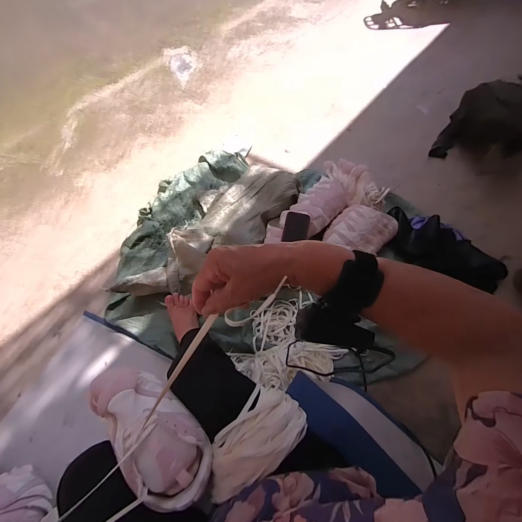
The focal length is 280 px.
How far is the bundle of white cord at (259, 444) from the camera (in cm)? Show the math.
Edges: (294, 399), (211, 500)
Real size: about 20.7 cm
Apparent size = sqrt((294 - 211)^2 + (500 - 399)^2) = 131 px
Depth = focal length * real size / apparent size = 280 * 20.7 / 131 = 44.2 cm
